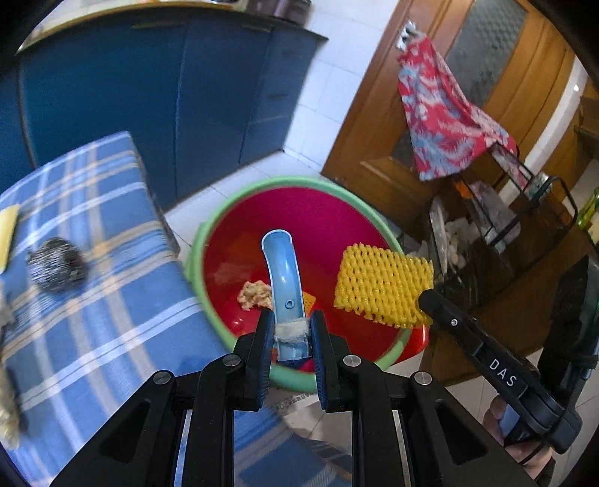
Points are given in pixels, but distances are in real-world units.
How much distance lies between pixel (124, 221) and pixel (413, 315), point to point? My estimate is 25.6 cm.
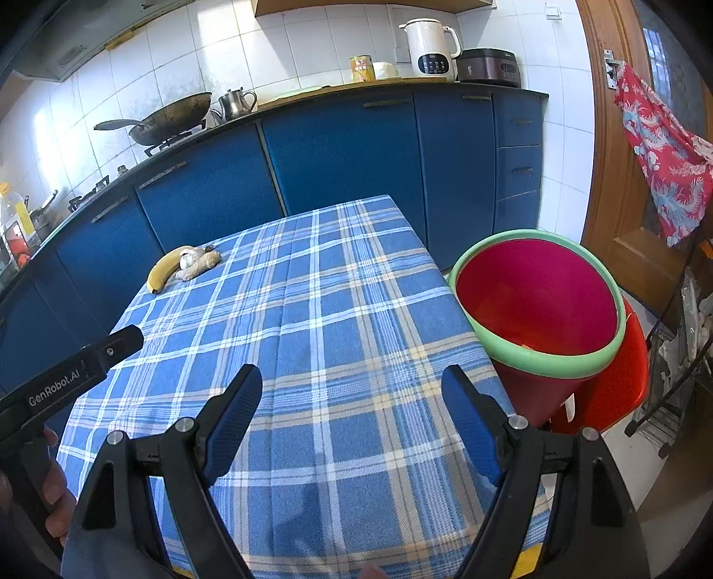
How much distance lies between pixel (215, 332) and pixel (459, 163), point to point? My estimate is 93.9 cm.
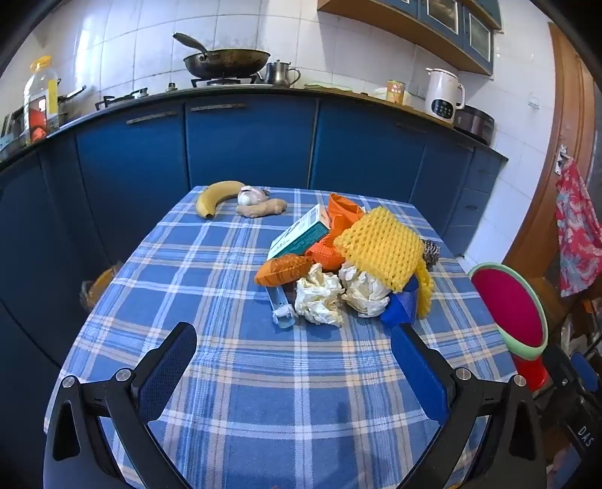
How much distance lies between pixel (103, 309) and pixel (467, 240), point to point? My estimate is 174.5 cm.
